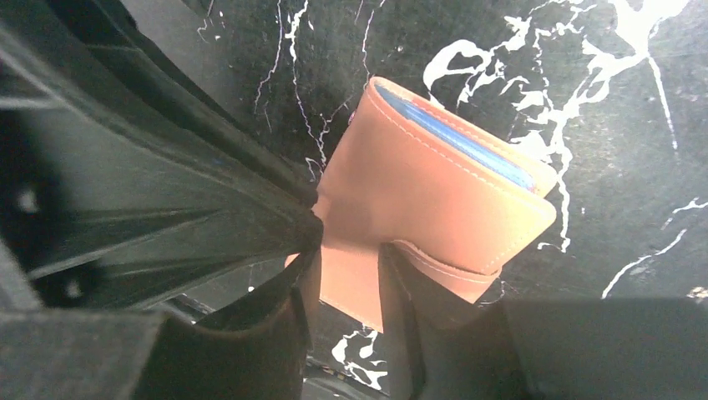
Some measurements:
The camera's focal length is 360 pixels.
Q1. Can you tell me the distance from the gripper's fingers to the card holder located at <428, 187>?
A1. 47 mm.

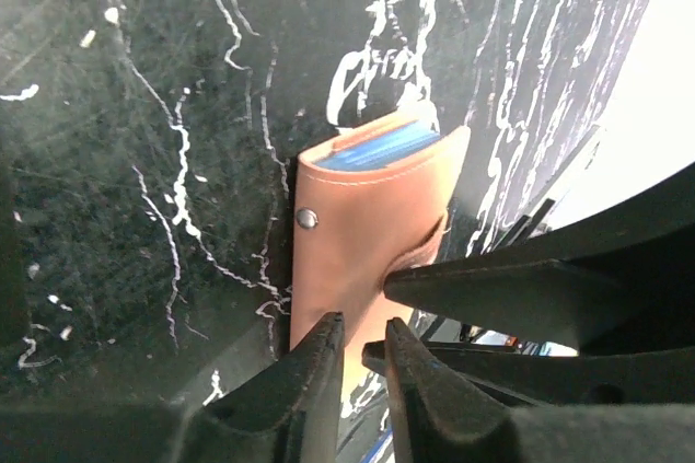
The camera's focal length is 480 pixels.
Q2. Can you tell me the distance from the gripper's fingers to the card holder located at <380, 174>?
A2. 47 mm.

